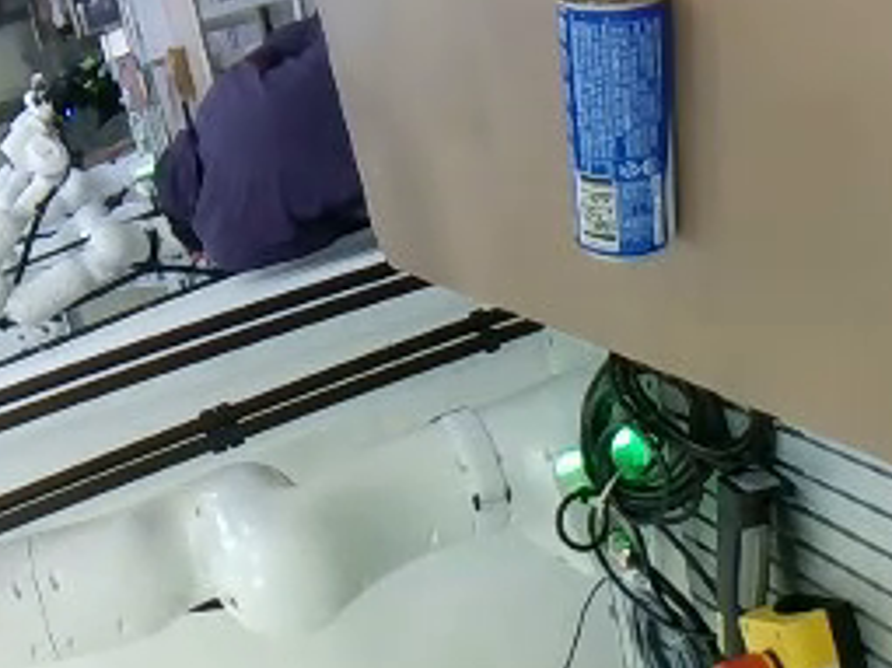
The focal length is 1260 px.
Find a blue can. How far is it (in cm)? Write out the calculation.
Pixel: (617, 71)
Opposite edges: (567, 122), (668, 115)
Span in pixels = sqrt((668 - 567)**2 + (122 - 115)**2) = 101 px
Actual span ~ 4.9 cm
Distance from the camera = focal length * actual span / span in pixels = 1260 * 4.9 / 101 = 61.1 cm
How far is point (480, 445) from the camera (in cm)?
108.7
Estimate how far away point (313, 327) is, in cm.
177.7
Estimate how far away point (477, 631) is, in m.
1.886
